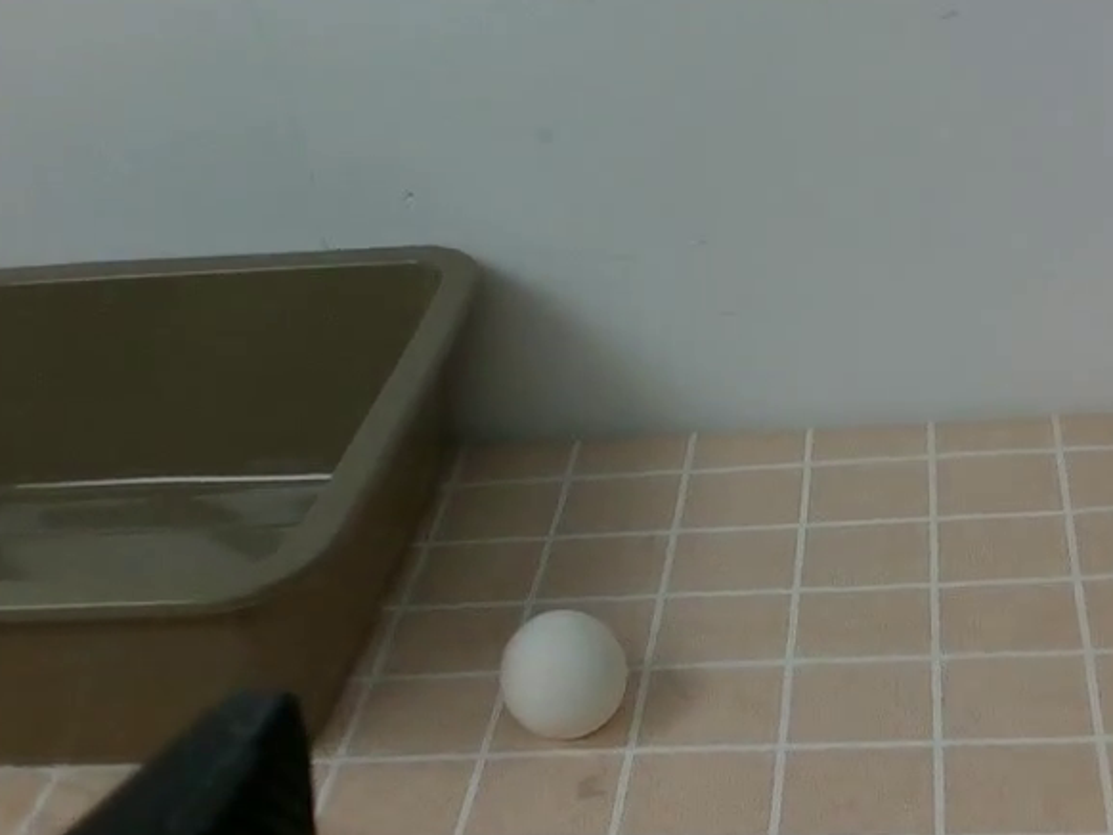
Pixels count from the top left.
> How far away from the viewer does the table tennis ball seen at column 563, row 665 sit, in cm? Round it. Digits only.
53
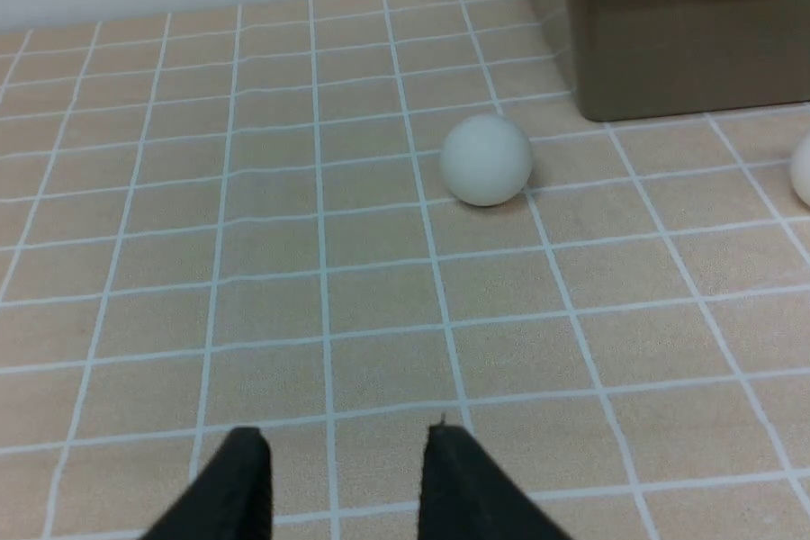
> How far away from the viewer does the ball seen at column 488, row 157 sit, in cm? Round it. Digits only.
35
